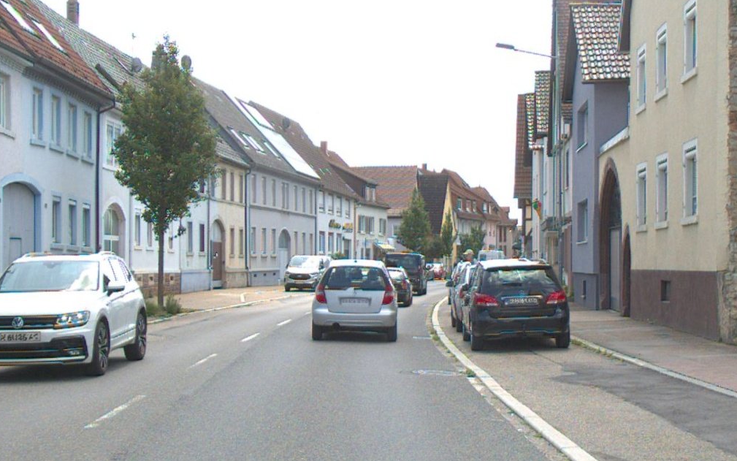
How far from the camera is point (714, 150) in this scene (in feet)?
67.8

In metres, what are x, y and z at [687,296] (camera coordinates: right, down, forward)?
(6.24, 1.23, 22.97)

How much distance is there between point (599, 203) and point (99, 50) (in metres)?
30.9

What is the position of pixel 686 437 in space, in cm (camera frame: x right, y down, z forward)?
(281, 173, 1033)

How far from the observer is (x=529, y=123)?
61953mm

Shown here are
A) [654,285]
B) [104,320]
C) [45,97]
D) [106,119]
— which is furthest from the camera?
[106,119]

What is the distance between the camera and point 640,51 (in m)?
27.8

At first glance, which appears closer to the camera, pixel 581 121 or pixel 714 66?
pixel 714 66

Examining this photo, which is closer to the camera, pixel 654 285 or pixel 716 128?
pixel 716 128

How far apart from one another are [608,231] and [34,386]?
22691mm

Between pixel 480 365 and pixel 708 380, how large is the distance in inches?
166

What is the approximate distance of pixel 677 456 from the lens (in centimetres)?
933

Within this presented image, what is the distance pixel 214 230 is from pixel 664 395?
165 ft

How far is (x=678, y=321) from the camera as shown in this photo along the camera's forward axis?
23.7 metres

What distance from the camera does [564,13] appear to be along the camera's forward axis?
144ft

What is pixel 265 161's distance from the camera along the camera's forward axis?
7307cm

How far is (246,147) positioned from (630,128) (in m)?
45.2

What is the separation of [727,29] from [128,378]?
11772mm

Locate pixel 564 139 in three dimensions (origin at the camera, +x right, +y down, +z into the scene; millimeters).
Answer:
(7088, -3148, 42653)

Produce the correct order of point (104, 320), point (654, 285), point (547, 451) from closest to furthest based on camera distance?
point (547, 451)
point (104, 320)
point (654, 285)

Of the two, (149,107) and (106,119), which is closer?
(149,107)

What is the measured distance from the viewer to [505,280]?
20.7 meters

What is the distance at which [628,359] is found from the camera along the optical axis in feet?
58.9
